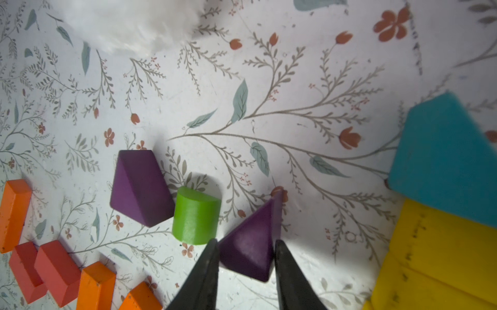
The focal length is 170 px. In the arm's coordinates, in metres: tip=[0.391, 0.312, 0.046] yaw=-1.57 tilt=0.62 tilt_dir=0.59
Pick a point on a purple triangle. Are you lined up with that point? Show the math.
Purple triangle: at (249, 236)
Going straight down, the gripper lands at: (247, 250)
Gap right in the image ≈ 0.001 m
Gap up in the image ≈ 0.007 m
Image right, in the arm's axes = (cos(yaw), sin(yaw)) = (cos(-1.57), sin(-1.57)) = (0.001, -1.000)
Image up, in the arm's axes = (-sin(yaw), cos(yaw)) = (1.000, 0.001)
Move = gap right × image right + gap up × image up = 0.001 × (0.001, -1.000) + 0.007 × (1.000, 0.001) = (0.007, -0.001) m
Goal = tip + move = (0.391, 0.312) + (0.007, -0.001) = (0.398, 0.311) m
Length of the move = √(0.007² + (-0.001)²) = 0.007 m
Lined up (within 0.02 m)? 0.007 < 0.02, so yes
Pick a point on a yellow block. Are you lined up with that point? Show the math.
Yellow block: at (435, 255)
Going straight down, the gripper lands at: (247, 250)
Gap right in the image ≈ 0.085 m
Gap up in the image ≈ 0.008 m (measured parallel to the ground, though from here the point appears below the landing spot)
Image right, in the arm's axes = (cos(yaw), sin(yaw)) = (cos(-1.57), sin(-1.57)) = (0.001, -1.000)
Image up, in the arm's axes = (-sin(yaw), cos(yaw)) = (1.000, 0.001)
Move = gap right × image right + gap up × image up = 0.085 × (0.001, -1.000) + 0.008 × (1.000, 0.001) = (0.008, -0.085) m
Goal = tip + move = (0.391, 0.312) + (0.008, -0.085) = (0.399, 0.227) m
Length of the move = √(0.008² + (-0.085)²) = 0.085 m
Lined up (within 0.02 m)? 0.085 ≥ 0.02, so no
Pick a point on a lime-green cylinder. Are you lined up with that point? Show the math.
Lime-green cylinder: at (196, 214)
Going straight down, the gripper lands at: (247, 250)
Gap right in the image ≈ -0.042 m
Gap up in the image ≈ 0.011 m
Image right, in the arm's axes = (cos(yaw), sin(yaw)) = (cos(-1.57), sin(-1.57)) = (0.001, -1.000)
Image up, in the arm's axes = (-sin(yaw), cos(yaw)) = (1.000, 0.001)
Move = gap right × image right + gap up × image up = -0.042 × (0.001, -1.000) + 0.011 × (1.000, 0.001) = (0.011, 0.042) m
Goal = tip + move = (0.391, 0.312) + (0.011, 0.042) = (0.402, 0.354) m
Length of the move = √(0.011² + 0.042²) = 0.043 m
Lined up (within 0.02 m)? 0.043 ≥ 0.02, so no
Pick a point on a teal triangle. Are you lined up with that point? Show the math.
Teal triangle: at (444, 158)
Going straight down, the gripper lands at: (247, 250)
Gap right in the image ≈ 0.080 m
Gap up in the image ≈ 0.047 m
Image right, in the arm's axes = (cos(yaw), sin(yaw)) = (cos(-1.57), sin(-1.57)) = (0.001, -1.000)
Image up, in the arm's axes = (-sin(yaw), cos(yaw)) = (1.000, 0.001)
Move = gap right × image right + gap up × image up = 0.080 × (0.001, -1.000) + 0.047 × (1.000, 0.001) = (0.047, -0.080) m
Goal = tip + move = (0.391, 0.312) + (0.047, -0.080) = (0.438, 0.232) m
Length of the move = √(0.047² + (-0.080)²) = 0.093 m
Lined up (within 0.02 m)? 0.093 ≥ 0.02, so no
